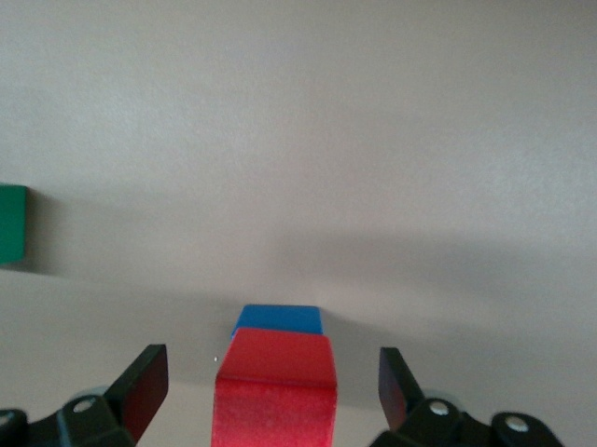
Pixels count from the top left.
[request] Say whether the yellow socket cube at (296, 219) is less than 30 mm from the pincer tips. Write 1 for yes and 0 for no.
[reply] I can't find the yellow socket cube in this picture.
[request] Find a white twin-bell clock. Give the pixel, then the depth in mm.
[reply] I can't spot any white twin-bell clock.
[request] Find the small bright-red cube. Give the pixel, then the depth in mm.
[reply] (276, 390), 146 mm
